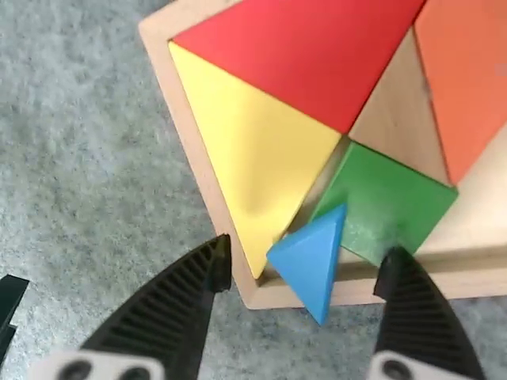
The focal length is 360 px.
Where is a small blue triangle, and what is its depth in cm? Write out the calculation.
Position in the image: (313, 245)
Edge pixels: (268, 252), (337, 264)
Span in the image = √((337 - 268)² + (264 - 252)²) = 70 px
True span ≈ 2.7 cm
Distance = focal length × true span / span in the image = 360 × 2.7 / 70 = 13.9 cm
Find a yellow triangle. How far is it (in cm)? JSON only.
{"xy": [245, 150], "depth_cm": 13.7}
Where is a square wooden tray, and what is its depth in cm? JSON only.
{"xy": [176, 103], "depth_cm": 14.0}
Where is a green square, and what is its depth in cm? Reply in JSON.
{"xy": [380, 202], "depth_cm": 12.2}
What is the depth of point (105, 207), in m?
0.183
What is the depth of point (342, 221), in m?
0.127
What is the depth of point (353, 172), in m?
0.122
